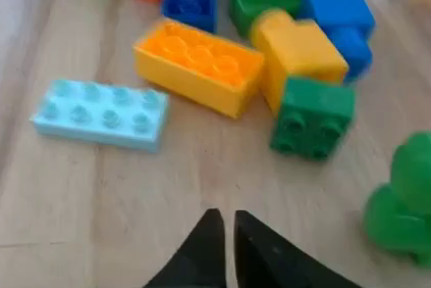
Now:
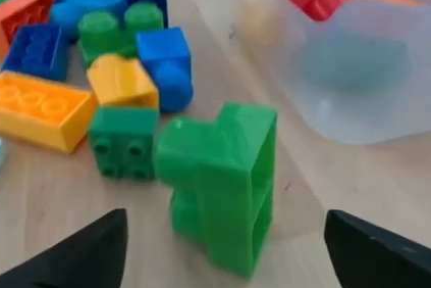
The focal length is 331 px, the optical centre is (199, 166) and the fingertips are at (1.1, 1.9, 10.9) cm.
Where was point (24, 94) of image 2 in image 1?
[192, 48]
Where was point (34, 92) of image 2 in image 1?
[201, 47]
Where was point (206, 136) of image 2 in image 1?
out of view
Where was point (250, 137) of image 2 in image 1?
out of view
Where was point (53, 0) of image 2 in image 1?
out of view
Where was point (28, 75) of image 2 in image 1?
[191, 26]
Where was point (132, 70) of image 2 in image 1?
[316, 36]
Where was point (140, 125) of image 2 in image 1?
[336, 105]
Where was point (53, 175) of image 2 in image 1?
[217, 139]
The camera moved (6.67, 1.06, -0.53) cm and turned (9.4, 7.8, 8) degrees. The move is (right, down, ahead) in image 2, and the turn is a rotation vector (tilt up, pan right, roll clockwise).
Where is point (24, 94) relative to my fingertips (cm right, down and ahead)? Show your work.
In image 1: (192, 48)
Lens distortion: small
Corrected for the turn = (192, 48) rotated by (-9.4, -7.8, -8) degrees = (136, 110)
Disparity in x = 136 − 24 = 112 px
Pixels from centre = 136 − 199 = -63 px
Depth = (focal length × move right − pixels from centre × move ahead) / disparity = (331 × 6.67 − (-63) × (-0.53)) / 112 = (2207.77 − 33.39) / 112 = 2174.38 / 112 = 19.4 cm
Right of the camera = (x − centre x) × depth / focal length = (24 − 199) × 19.4 / 331 = -10.3 cm
Down from the camera = (y − centre y) × depth / focal length = (94 − 166) × 19.4 / 331 = -4.2 cm
Offset = (right, down, depth) − fingertips = (-10.3, -4.2, 19.4) − (1.1, 1.9, 10.9) = (-11.4, -6.1, 8.5) cm
If I closed now, would that point be between the fingertips? no
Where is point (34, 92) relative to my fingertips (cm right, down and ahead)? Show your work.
In image 1: (201, 47)
Lens distortion: small
Corrected for the turn = (201, 47) rotated by (-9.4, -7.8, -8) degrees = (144, 108)
Disparity in x = 144 − 34 = 110 px
Pixels from centre = 144 − 199 = -55 px
Depth = (focal length × move right − pixels from centre × move ahead) / disparity = (331 × 6.67 − (-55) × (-0.53)) / 110 = (2207.77 − 29.15) / 110 = 2178.62 / 110 = 19.8 cm
Right of the camera = (x − centre x) × depth / focal length = (34 − 199) × 19.8 / 331 = -9.9 cm
Down from the camera = (y − centre y) × depth / focal length = (92 − 166) × 19.8 / 331 = -4.4 cm
Offset = (right, down, depth) − fingertips = (-9.9, -4.4, 19.8) − (1.1, 1.9, 10.9) = (-11.0, -6.3, 8.9) cm
If I closed now, would that point be between the fingertips? no
